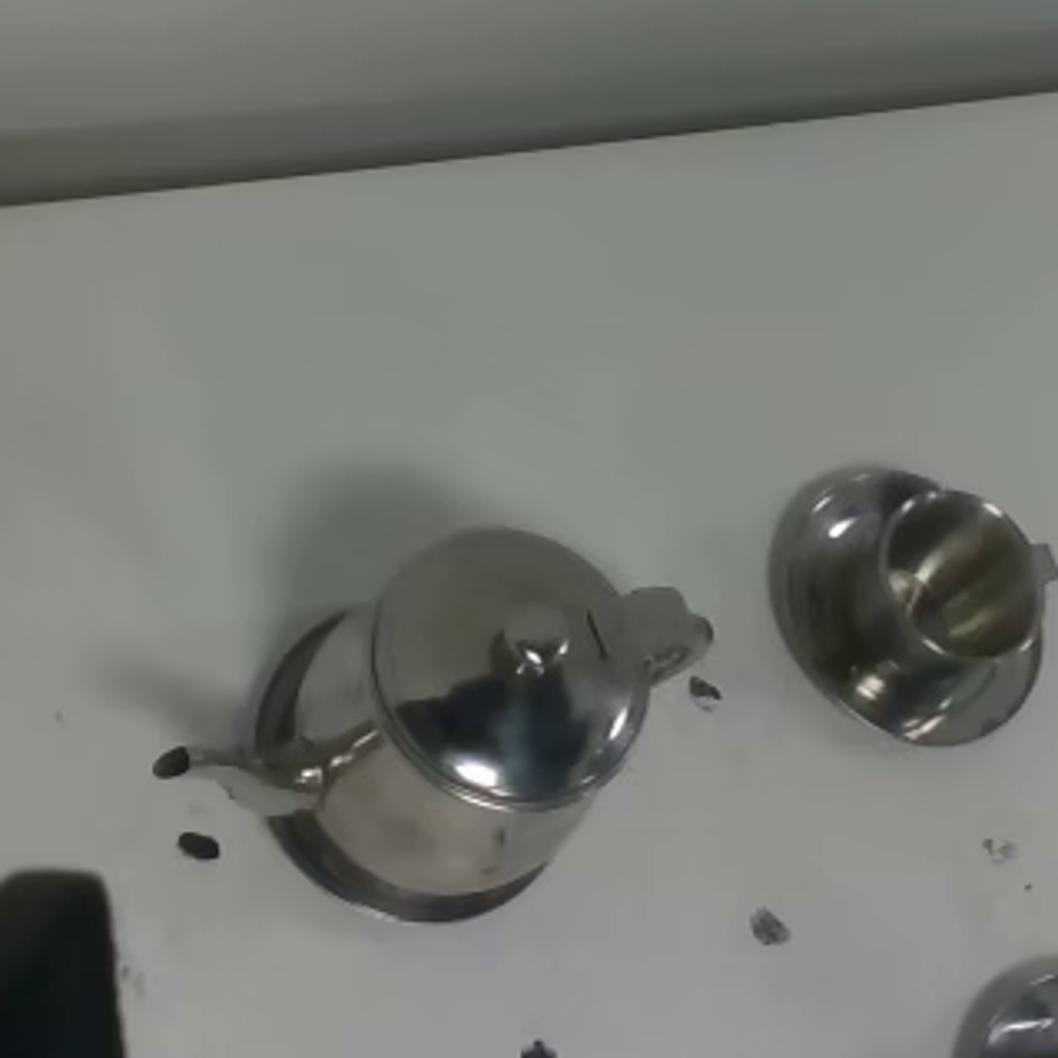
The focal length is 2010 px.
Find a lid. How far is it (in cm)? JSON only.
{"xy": [512, 681], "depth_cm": 47.5}
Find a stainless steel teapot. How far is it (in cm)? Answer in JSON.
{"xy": [436, 737], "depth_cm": 46.9}
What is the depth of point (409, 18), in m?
0.682
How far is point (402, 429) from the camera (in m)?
0.617
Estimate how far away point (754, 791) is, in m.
0.606
